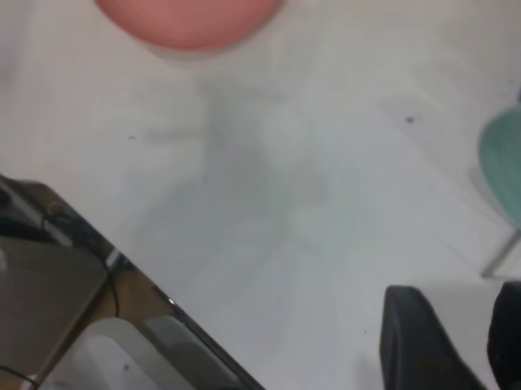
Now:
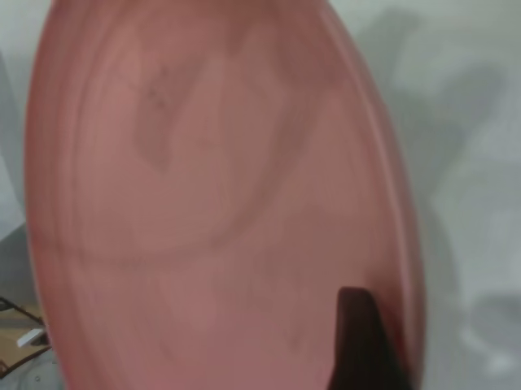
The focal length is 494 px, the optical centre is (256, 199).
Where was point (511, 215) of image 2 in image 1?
[347, 74]
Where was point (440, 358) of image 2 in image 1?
[339, 169]
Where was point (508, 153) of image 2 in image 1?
[332, 40]
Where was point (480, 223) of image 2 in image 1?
[332, 86]
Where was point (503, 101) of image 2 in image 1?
[318, 12]
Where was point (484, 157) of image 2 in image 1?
[320, 48]
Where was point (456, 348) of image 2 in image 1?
[345, 160]
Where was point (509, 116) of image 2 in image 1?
[324, 19]
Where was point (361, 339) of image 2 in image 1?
on the gripper
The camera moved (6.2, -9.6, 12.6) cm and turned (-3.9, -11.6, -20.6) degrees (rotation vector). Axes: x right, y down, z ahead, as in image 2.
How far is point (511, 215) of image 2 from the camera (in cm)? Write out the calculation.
Match in image 1: (347, 74)
Lens distortion: small
Corrected for the turn = (347, 74) rotated by (3.9, 11.6, 20.6) degrees = (506, 91)
Disparity in y = 91 − 215 = -124 px
Pixels from centre = 91 − 199 = -108 px
Depth = (focal length × move down − pixels from centre × move ahead) ÷ disparity = (494 × (-9.6) − (-108) × 12.6) ÷ (-124) = (-4742.4 − (-1360.8)) ÷ (-124) = -3381.6 ÷ (-124) = 27.3 cm
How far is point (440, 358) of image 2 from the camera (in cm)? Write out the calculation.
Match in image 1: (339, 169)
Lens distortion: small
Corrected for the turn = (339, 169) rotated by (3.9, 11.6, 20.6) degrees = (457, 185)
Disparity in y = 185 − 358 = -173 px
Pixels from centre = 185 − 199 = -14 px
Depth = (focal length × move down − pixels from centre × move ahead) ÷ disparity = (494 × (-9.6) − (-14) × 12.6) ÷ (-173) = (-4742.4 − (-176.4)) ÷ (-173) = -4566 ÷ (-173) = 26.4 cm
